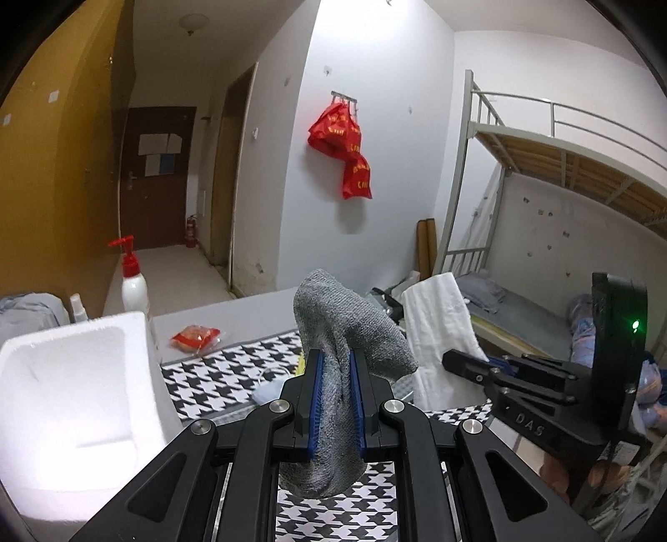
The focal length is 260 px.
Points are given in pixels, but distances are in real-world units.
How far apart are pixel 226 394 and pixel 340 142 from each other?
1333 millimetres

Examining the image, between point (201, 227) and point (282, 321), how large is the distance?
3.062 metres

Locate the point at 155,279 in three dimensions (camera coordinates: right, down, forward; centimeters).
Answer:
(-185.5, -11.3, 217.9)

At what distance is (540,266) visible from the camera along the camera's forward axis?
160.4cm

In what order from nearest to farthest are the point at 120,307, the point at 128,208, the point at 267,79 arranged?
the point at 267,79, the point at 120,307, the point at 128,208

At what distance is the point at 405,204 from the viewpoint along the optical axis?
1.979 metres

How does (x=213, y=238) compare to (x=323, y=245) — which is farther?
(x=213, y=238)

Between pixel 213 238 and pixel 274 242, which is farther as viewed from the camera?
pixel 213 238

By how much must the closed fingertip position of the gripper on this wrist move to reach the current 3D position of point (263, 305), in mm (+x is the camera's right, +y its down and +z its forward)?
(-159, -2, 419)

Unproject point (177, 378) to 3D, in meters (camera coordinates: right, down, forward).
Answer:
(-0.232, 0.130, 0.310)

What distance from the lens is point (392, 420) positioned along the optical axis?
2.72 inches

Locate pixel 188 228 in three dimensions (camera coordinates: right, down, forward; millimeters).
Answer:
(-2062, -867, 3111)

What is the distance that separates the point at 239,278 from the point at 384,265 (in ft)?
3.968

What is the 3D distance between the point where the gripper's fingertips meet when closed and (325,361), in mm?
21

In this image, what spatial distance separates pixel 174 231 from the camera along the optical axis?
3125 mm

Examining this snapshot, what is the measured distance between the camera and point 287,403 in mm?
75

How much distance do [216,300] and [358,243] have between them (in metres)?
1.269

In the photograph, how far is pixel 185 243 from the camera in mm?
3246

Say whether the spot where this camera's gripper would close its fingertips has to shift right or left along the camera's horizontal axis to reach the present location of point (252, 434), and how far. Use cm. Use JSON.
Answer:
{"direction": "left", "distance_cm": 2.3}

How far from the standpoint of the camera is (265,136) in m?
1.387

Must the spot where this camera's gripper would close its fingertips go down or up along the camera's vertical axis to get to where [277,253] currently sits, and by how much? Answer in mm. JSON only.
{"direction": "up", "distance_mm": 249}

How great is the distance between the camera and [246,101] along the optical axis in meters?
1.575

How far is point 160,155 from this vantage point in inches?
99.33

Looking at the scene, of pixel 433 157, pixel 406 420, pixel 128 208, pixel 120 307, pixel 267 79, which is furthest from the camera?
pixel 128 208

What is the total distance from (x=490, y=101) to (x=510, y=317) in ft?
6.230

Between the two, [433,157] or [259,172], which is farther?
[433,157]

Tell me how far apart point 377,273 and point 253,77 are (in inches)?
77.21
